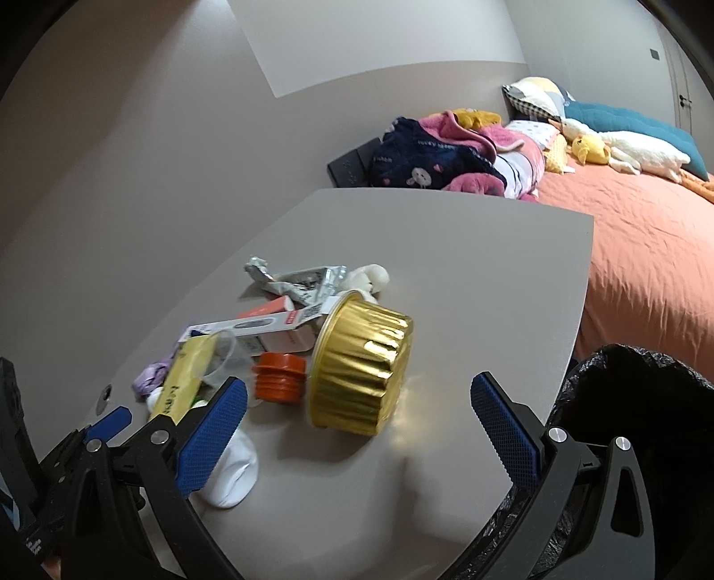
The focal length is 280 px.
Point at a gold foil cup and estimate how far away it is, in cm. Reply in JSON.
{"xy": [360, 355], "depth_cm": 11.8}
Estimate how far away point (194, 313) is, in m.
0.358
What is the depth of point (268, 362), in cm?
17.6
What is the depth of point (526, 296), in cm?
18.4
